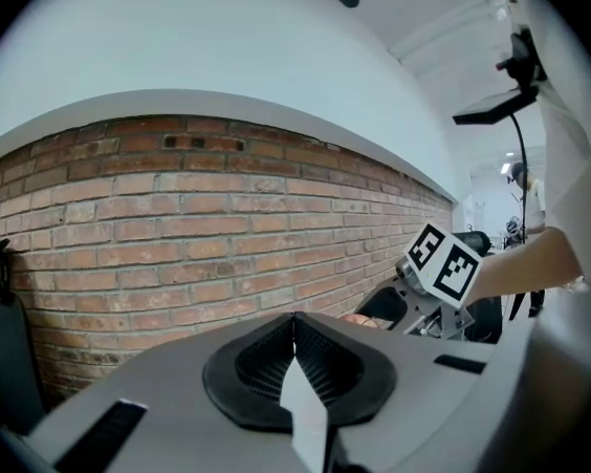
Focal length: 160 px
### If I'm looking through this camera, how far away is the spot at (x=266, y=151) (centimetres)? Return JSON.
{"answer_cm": 46.0}

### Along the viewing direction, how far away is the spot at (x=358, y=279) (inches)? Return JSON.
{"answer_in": 26.2}

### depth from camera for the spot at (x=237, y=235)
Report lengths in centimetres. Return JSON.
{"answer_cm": 42.1}

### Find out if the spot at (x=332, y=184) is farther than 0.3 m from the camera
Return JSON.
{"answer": true}

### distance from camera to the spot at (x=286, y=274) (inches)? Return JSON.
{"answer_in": 19.4}

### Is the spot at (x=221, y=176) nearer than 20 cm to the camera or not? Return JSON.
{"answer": false}

